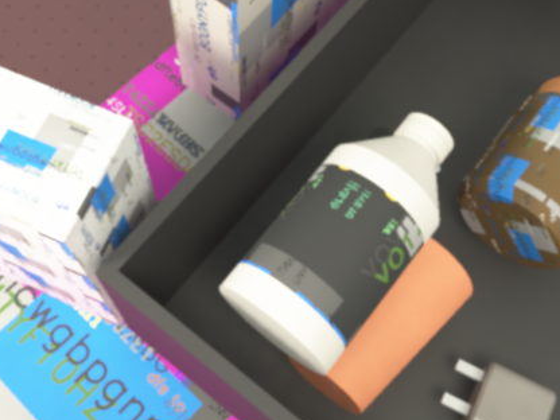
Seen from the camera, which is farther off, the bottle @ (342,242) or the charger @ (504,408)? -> The charger.
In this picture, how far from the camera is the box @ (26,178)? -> 349 mm.
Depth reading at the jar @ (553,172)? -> 446 mm.
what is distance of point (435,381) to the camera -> 481 mm.
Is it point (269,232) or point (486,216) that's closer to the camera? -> Point (269,232).
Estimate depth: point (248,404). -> 371 mm.
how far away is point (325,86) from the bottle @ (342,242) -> 142 mm.
